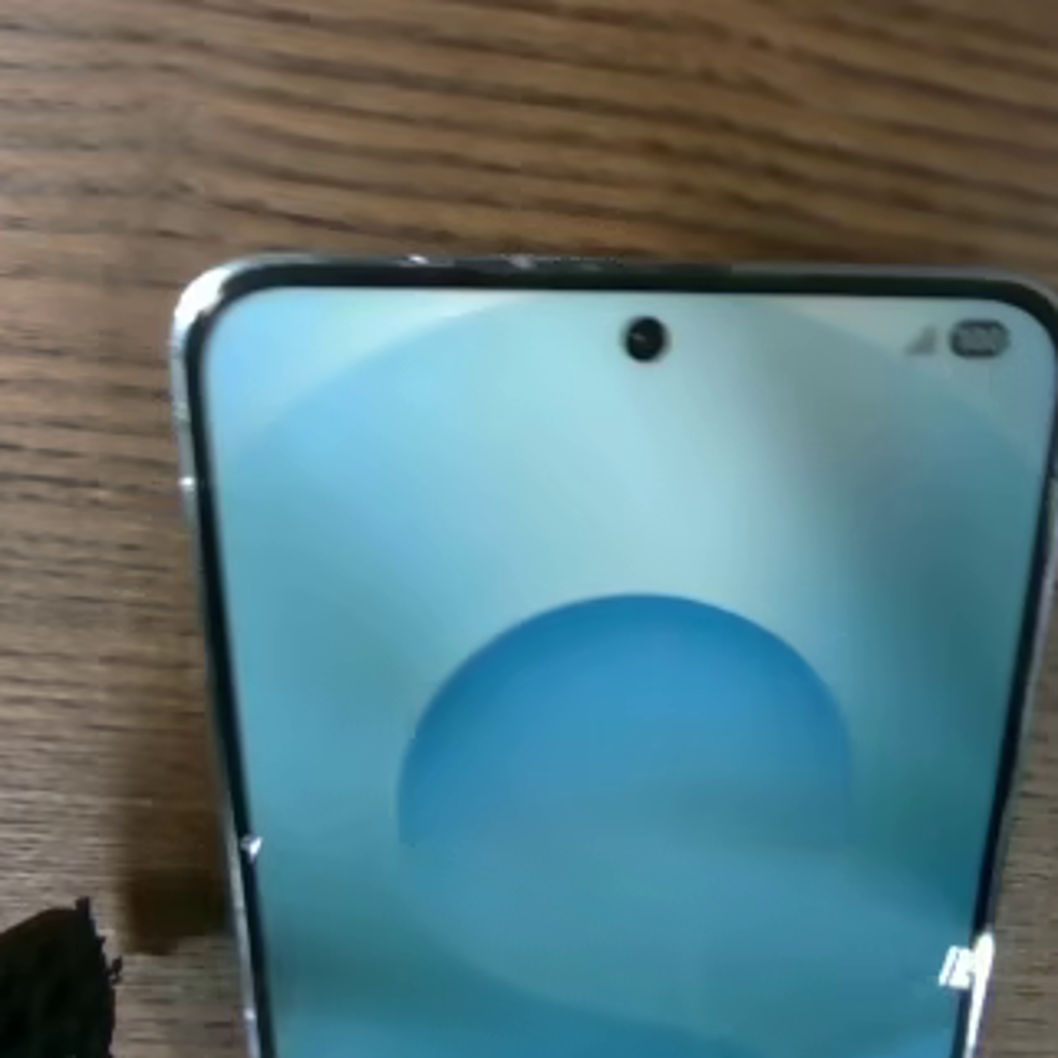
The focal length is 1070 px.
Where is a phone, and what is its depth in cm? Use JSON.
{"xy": [631, 509], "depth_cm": 8.4}
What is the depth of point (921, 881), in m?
0.099
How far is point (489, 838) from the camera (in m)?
0.093
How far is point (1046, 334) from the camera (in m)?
0.083
